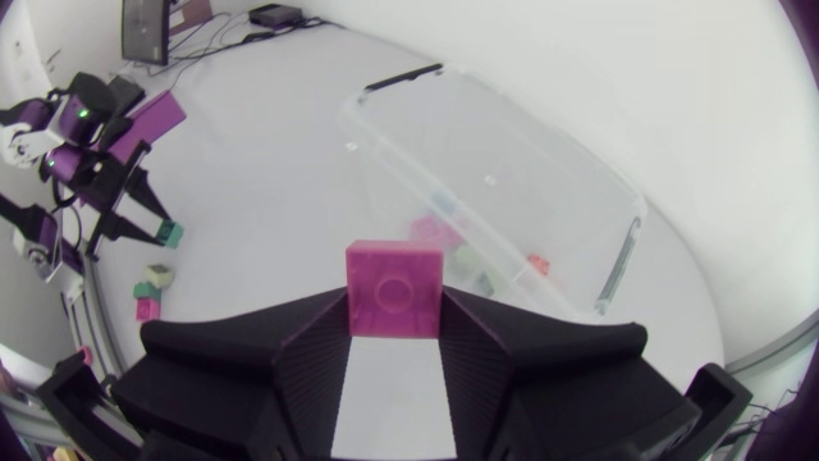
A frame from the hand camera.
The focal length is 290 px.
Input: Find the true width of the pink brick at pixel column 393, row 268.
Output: approximately 31 millimeters
